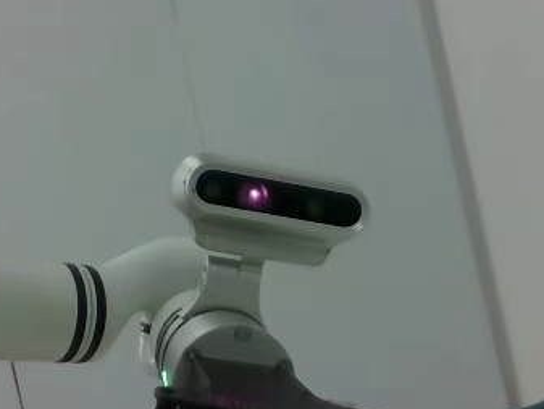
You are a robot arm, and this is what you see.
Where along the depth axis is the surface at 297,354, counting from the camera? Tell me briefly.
The surface at 297,354 sits about 150 cm away.
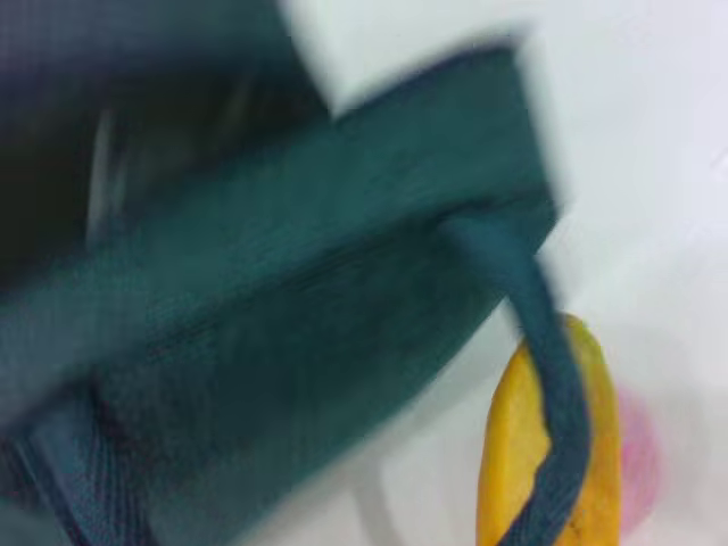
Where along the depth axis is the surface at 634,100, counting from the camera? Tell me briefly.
The surface at 634,100 sits about 40 cm away.
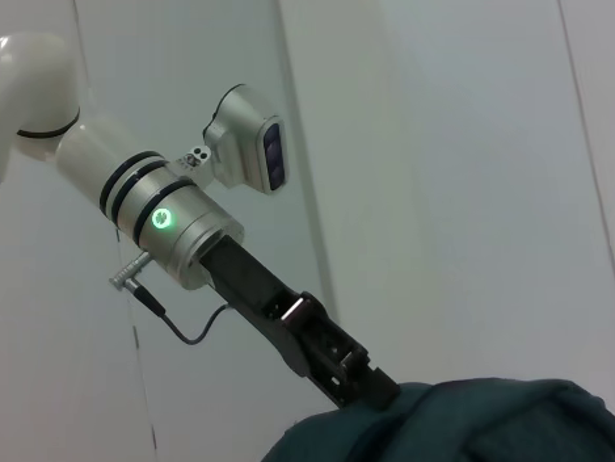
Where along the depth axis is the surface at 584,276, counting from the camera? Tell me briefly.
The surface at 584,276 sits about 78 cm away.
